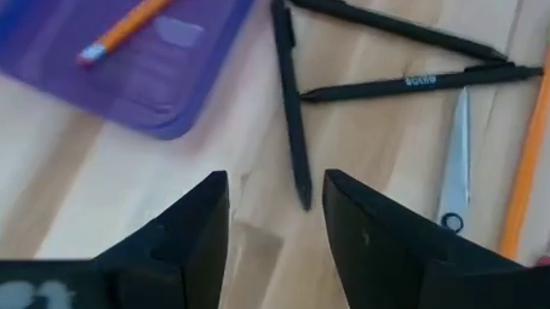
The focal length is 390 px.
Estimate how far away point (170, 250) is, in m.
0.06
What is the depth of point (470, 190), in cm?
22.0
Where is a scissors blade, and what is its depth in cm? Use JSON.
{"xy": [454, 188], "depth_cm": 21.9}
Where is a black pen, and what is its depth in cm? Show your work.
Location: (485, 74)
Opposite edges: (301, 97), (541, 67)
Span in the image = √((541 - 301)² + (97 - 67)²) = 242 px
Actual span ≈ 14.6 cm
Distance from the camera = focal length × actual span / span in the image = 390 × 14.6 / 242 = 23.5 cm
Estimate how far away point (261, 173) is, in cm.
23.3
